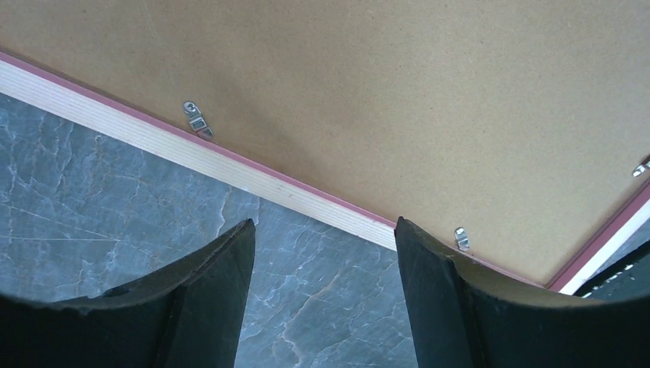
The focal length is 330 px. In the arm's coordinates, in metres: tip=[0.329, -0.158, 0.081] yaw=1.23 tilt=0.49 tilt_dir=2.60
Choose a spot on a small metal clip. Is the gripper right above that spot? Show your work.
Small metal clip: at (201, 129)
Spot straight below the gripper: (315, 171)
Error right in the image ≈ -0.066 m
Error up in the image ≈ 0.028 m
Image right, in the arm's axes = (cos(yaw), sin(yaw)) = (cos(1.23), sin(1.23)) = (0.334, 0.942)
Image up, in the arm's axes = (-sin(yaw), cos(yaw)) = (-0.942, 0.334)
Move = error right × image right + error up × image up = -0.066 × (0.334, 0.942) + 0.028 × (-0.942, 0.334) = (-0.048, -0.053) m
Target = tip + move = (0.329, -0.158) + (-0.048, -0.053) = (0.281, -0.211) m
Length of the move = √((-0.048)² + (-0.053)²) = 0.072 m
Lined up (within 0.02 m)? 0.072 ≥ 0.02, so no
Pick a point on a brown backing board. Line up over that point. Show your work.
Brown backing board: at (454, 111)
Spot straight below the gripper: (315, 171)
Error right in the image ≈ 0.086 m
Error up in the image ≈ 0.037 m
Image right, in the arm's axes = (cos(yaw), sin(yaw)) = (cos(1.23), sin(1.23)) = (0.334, 0.942)
Image up, in the arm's axes = (-sin(yaw), cos(yaw)) = (-0.942, 0.334)
Move = error right × image right + error up × image up = 0.086 × (0.334, 0.942) + 0.037 × (-0.942, 0.334) = (-0.006, 0.093) m
Target = tip + move = (0.329, -0.158) + (-0.006, 0.093) = (0.323, -0.065) m
Length of the move = √((-0.006)² + 0.093²) = 0.093 m
Already lined up (within 0.02 m)? 0.093 ≥ 0.02, so no
